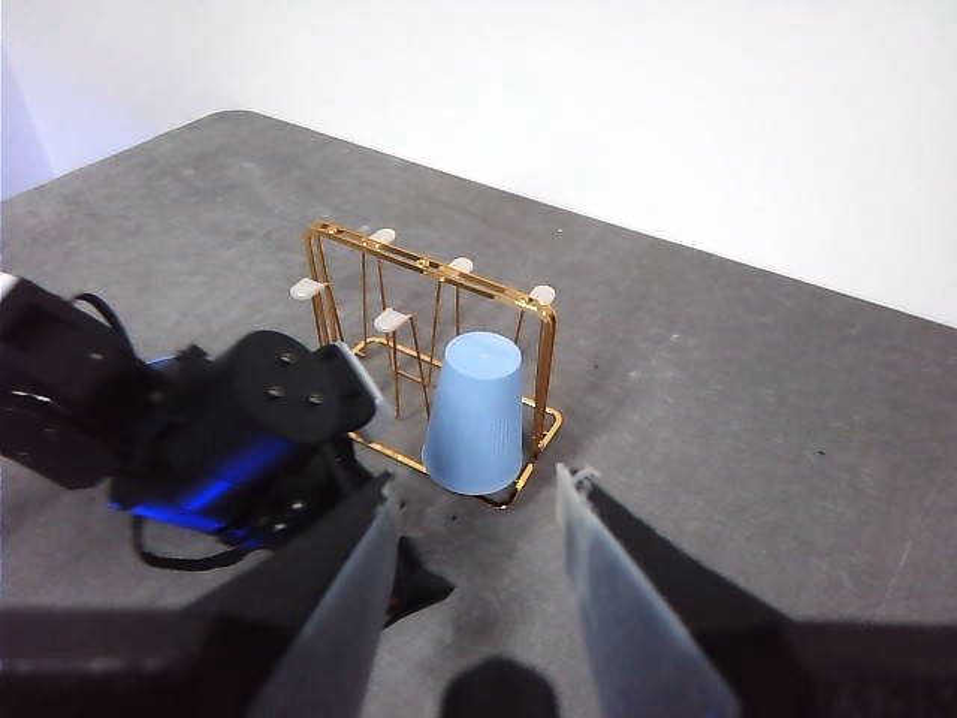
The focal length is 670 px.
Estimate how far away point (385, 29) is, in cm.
90.7
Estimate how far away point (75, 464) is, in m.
0.310
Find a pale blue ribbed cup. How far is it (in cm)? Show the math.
Pixel: (473, 437)
Edges: (472, 332), (472, 494)
Apparent size = 494 - 332 = 162 px
Actual size ~ 12.5 cm
Distance from the camera = focal length * actual size / apparent size = 670 * 12.5 / 162 = 51.7 cm
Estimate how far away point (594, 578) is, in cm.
10.8
